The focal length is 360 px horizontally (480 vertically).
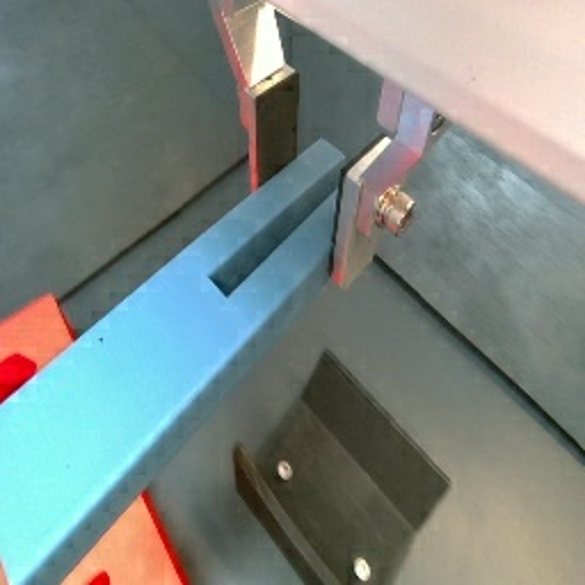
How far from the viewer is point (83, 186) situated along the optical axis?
1.098 feet

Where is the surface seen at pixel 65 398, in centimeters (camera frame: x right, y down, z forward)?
(-6.3, 2.2, 10.2)

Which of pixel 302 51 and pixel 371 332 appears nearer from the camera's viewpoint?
pixel 371 332

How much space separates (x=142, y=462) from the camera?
99mm

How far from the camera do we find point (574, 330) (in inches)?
12.38

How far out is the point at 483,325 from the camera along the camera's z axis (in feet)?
1.13

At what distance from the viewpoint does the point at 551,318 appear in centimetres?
32.1

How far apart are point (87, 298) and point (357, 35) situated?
1.118 feet

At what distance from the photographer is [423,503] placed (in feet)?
0.88

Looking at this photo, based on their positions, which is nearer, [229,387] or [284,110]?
[229,387]

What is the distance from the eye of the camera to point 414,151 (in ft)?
0.36

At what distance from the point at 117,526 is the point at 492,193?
1.219 ft

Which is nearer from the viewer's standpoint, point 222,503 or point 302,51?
point 222,503

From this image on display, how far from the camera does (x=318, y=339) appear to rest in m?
0.35

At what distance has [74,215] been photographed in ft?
1.09

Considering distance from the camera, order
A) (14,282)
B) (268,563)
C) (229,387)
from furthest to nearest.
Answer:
(14,282), (268,563), (229,387)

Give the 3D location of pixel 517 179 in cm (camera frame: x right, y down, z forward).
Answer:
(21.7, -8.1, 33.2)

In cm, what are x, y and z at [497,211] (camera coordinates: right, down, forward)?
(20.1, -6.0, 33.8)

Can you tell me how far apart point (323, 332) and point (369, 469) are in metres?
0.10

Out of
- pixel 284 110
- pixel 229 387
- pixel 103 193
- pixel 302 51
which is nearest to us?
pixel 229 387

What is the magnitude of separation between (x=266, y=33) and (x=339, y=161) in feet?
0.17

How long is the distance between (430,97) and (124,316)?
0.328 feet

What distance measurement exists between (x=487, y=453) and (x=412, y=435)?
0.221ft
